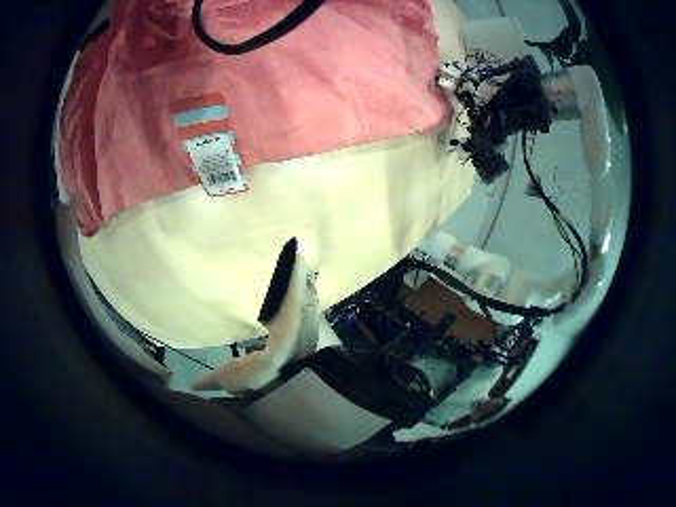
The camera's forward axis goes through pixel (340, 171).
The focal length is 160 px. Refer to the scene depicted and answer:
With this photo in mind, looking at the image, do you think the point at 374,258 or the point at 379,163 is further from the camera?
the point at 374,258

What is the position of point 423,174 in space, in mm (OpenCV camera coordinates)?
(176, 7, 316)

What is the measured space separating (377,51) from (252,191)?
0.213 meters

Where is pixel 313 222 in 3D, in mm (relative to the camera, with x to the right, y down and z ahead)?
(-35, 68, 204)

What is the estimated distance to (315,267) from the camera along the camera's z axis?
0.227 meters

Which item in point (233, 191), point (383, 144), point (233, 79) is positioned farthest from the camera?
point (383, 144)

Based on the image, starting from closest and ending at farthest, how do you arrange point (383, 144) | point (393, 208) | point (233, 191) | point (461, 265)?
point (233, 191)
point (383, 144)
point (393, 208)
point (461, 265)

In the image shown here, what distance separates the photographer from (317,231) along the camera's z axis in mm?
211

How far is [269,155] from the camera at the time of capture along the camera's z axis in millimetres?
126

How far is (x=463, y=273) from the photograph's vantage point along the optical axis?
0.338 meters

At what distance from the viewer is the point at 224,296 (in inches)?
6.12

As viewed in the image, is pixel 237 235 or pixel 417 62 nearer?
pixel 237 235

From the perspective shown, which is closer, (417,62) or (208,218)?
(208,218)

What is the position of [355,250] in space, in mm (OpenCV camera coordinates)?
(27, 140, 265)

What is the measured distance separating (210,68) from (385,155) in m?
0.234

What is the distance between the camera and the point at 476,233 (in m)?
0.954

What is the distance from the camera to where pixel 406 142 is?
261 mm

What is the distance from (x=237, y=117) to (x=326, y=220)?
165mm

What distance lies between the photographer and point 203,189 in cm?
12.6

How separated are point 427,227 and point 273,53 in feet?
1.634

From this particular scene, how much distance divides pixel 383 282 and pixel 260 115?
23.20 inches

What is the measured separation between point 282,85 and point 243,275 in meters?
0.228

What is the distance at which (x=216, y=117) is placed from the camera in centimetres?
8.4
